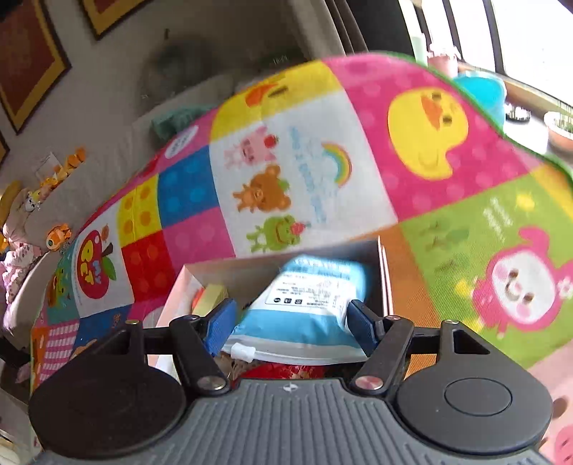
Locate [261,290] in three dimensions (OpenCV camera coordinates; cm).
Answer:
(-2.9, 4.7, 25.9)

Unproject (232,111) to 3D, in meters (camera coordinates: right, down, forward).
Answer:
(-0.091, -0.202, 0.369)

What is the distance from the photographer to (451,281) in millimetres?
211

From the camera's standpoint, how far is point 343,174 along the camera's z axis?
0.985 ft

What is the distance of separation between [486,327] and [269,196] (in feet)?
0.886

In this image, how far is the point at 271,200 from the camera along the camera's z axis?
31.8cm

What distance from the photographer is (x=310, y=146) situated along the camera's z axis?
0.305 meters

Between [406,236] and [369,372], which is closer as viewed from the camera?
[369,372]

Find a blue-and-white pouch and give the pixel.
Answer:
[315,304]

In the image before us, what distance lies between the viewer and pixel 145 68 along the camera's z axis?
32.72 inches

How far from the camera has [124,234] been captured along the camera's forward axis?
369 mm

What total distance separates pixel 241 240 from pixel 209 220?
5.2cm

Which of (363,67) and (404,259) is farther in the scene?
(363,67)

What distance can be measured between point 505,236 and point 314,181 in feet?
0.736

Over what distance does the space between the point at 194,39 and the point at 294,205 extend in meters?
0.988

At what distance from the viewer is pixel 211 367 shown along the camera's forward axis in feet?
0.208

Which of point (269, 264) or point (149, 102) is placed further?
point (149, 102)

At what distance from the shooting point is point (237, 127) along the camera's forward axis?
0.338 m
